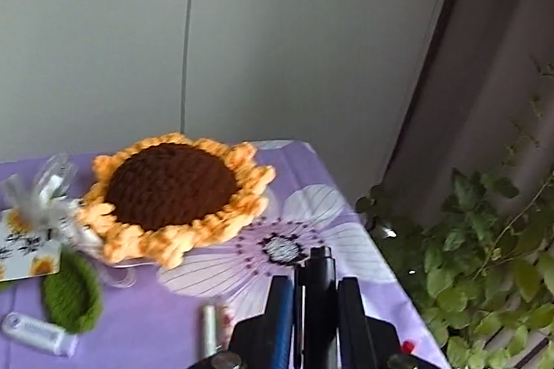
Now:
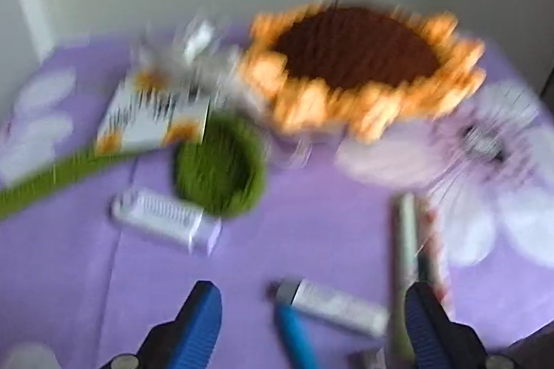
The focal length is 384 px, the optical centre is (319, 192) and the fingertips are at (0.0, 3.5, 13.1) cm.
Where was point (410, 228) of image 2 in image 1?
[211, 331]
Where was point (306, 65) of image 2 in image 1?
[126, 210]
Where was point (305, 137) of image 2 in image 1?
[131, 264]
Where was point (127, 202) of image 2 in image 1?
[12, 323]
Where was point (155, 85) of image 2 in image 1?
[23, 225]
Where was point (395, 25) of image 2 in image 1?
[198, 163]
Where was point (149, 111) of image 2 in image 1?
[20, 246]
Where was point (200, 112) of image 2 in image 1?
[55, 248]
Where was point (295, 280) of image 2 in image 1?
out of view
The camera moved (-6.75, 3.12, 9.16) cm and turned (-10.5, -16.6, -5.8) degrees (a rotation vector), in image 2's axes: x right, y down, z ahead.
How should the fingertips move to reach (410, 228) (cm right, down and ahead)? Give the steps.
Same point in image 1: (211, 331)
Lens distortion: too large to triangulate
Depth ≈ 24.9 cm
Right of the camera = (x - centre x) * depth / focal length = (410 - 319) * 24.9 / 384 = 5.9 cm
Down from the camera = (y - centre y) * depth / focal length = (228 - 192) * 24.9 / 384 = 2.3 cm
From the fingertips = (right, down, depth) - fingertips = (5.9, 2.3, 24.9) - (0.0, 3.5, 13.1) = (5.9, -1.2, 11.8) cm
Between the fingers? no
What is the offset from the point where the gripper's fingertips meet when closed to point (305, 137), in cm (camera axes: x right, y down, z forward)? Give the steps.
Same point in image 1: (131, 264)
Lens distortion: too large to triangulate
Depth ≈ 27.2 cm
Right of the camera = (x - centre x) * depth / focal length = (305 - 319) * 27.2 / 384 = -1.0 cm
Down from the camera = (y - centre y) * depth / focal length = (137 - 192) * 27.2 / 384 = -3.9 cm
From the fingertips = (right, down, depth) - fingertips = (-1.0, -3.9, 27.2) - (0.0, 3.5, 13.1) = (-1.0, -7.4, 14.1) cm
Between the fingers? no
